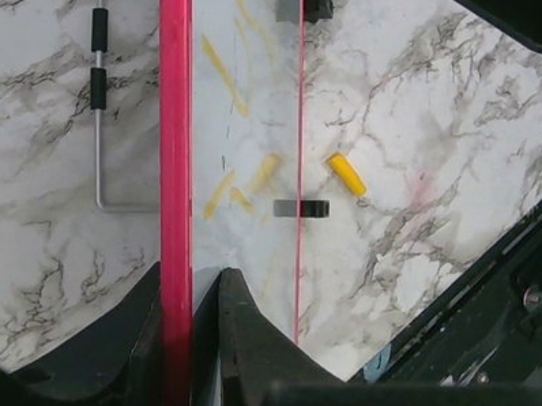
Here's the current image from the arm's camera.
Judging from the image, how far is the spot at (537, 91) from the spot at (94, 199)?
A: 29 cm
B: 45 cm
B: 45 cm
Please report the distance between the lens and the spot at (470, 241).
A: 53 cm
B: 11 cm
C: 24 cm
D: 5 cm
A: 53 cm
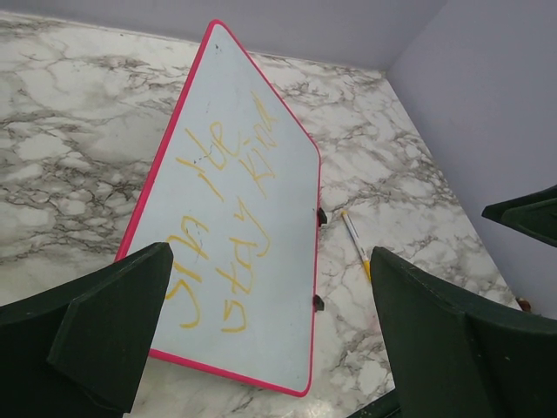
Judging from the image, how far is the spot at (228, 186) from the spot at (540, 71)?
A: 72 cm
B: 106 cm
A: 72 cm
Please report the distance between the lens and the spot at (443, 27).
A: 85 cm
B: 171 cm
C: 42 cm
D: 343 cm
A: 85 cm
